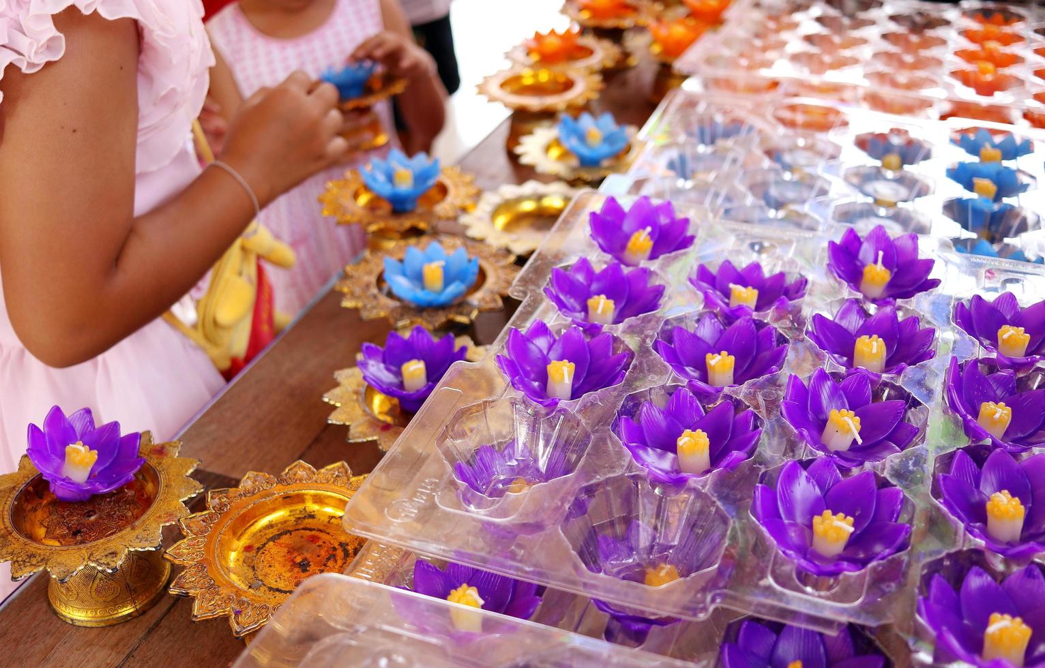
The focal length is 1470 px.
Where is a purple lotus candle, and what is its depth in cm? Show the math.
Position in the image: (831, 518)
Endpoints: (754, 501), (908, 534)
Apparent size = √((908 - 754)² + (534 - 501)²) = 157 px
Actual size ≈ 6.5 cm
Depth = focal length × actual size / apparent size = 1470 × 6.5 / 157 = 60.9 cm
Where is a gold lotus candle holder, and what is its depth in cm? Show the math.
Position in the image: (265, 543)
Endpoints: (181, 595), (365, 476)
Apparent size = √((365 - 181)² + (595 - 476)²) = 219 px
Actual size ≈ 10.5 cm
Depth = focal length × actual size / apparent size = 1470 × 10.5 / 219 = 70.5 cm
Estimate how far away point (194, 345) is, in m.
0.972
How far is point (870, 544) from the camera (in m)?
0.594
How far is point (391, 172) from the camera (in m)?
1.039
